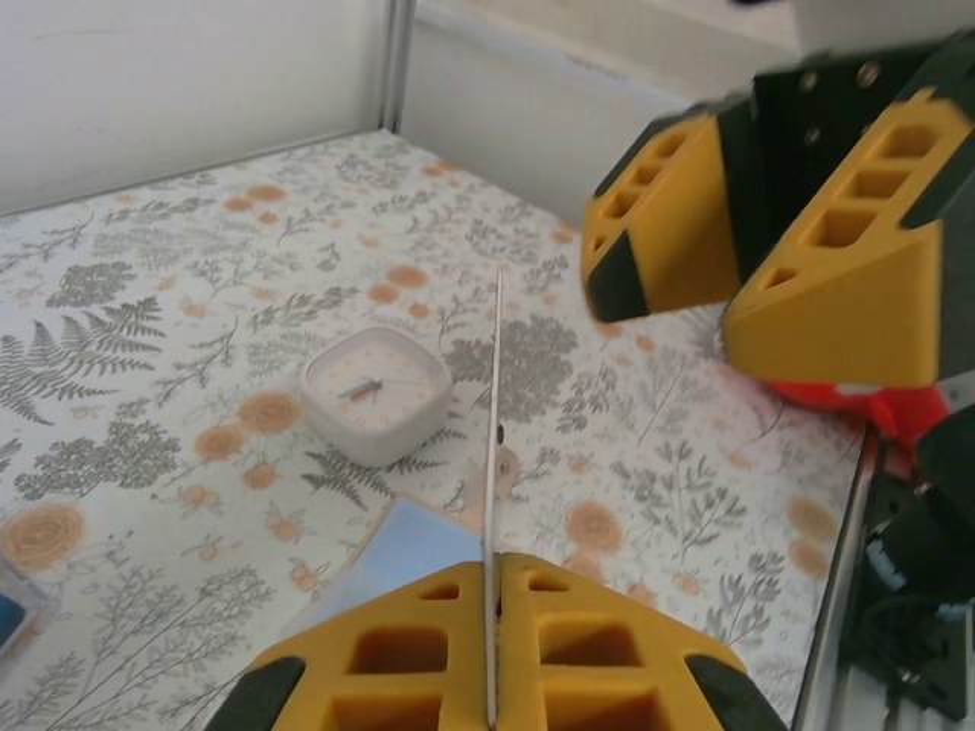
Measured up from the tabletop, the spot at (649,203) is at 26.2cm.
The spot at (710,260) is 24.6cm above the tabletop.
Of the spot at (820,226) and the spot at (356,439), the spot at (356,439) is lower.
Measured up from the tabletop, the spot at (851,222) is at 28.4cm.
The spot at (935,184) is 29.5cm above the tabletop.
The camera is 32.3cm above the tabletop.
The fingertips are 23.8cm off the tabletop.
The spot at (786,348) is 26.1cm above the tabletop.
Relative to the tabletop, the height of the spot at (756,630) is 0.0cm.
